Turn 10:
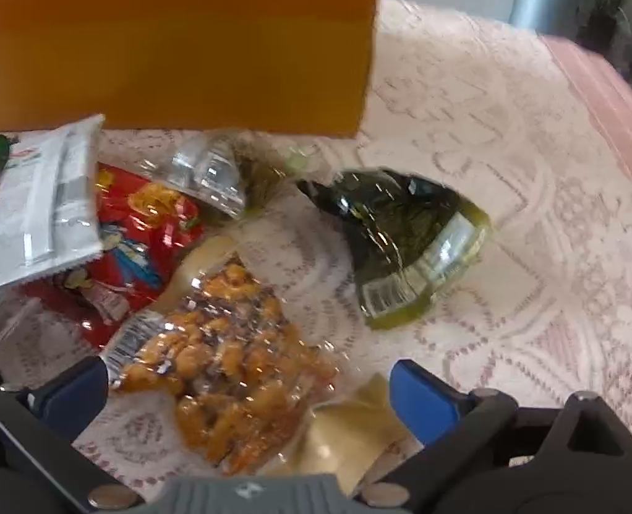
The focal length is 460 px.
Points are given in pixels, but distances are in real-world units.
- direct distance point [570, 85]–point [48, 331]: 19.5 in
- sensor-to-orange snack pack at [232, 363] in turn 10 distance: 6.1 in
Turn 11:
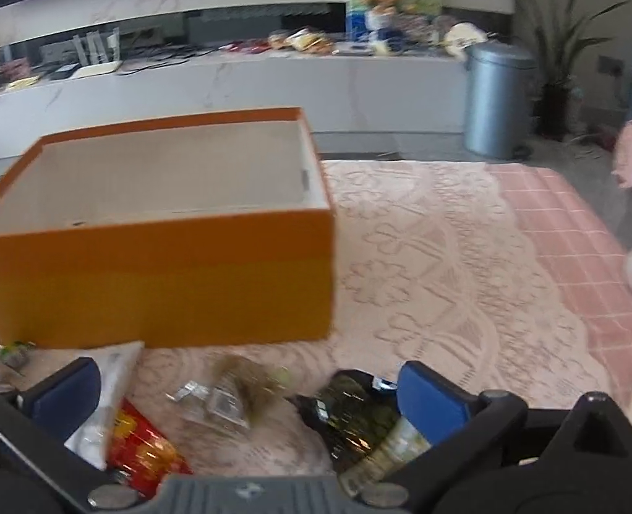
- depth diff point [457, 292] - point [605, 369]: 3.2 in
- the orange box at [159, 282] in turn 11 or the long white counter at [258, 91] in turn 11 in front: the orange box
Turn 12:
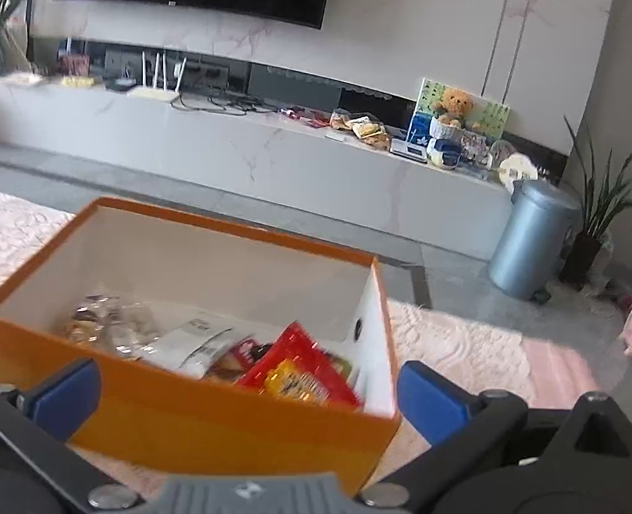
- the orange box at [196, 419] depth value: 10.5 in
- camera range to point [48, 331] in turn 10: 7.0 in
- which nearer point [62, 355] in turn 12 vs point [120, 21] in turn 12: point [62, 355] in turn 12
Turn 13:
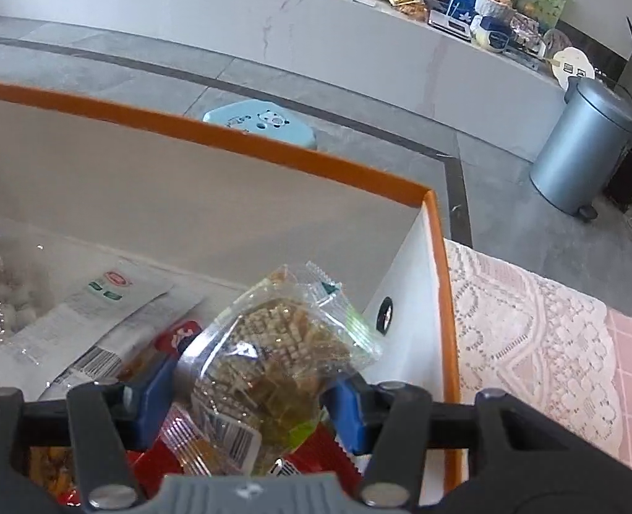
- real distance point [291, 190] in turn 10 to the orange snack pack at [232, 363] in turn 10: 4.7 in
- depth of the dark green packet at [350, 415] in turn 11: 10.8 in
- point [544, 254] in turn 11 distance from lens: 17.7 in
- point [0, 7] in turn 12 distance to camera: 59.3 in
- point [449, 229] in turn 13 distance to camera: 44.3 in
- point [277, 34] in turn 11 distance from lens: 69.0 in
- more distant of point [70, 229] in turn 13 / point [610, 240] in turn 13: point [610, 240] in turn 13
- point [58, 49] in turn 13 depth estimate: 49.1 in
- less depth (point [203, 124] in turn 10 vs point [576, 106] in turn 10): point [203, 124] in turn 10
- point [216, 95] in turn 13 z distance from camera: 49.3 in
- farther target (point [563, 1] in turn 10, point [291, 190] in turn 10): point [563, 1] in turn 10
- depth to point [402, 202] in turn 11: 20.7 in
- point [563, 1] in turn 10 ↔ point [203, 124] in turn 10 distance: 59.3 in
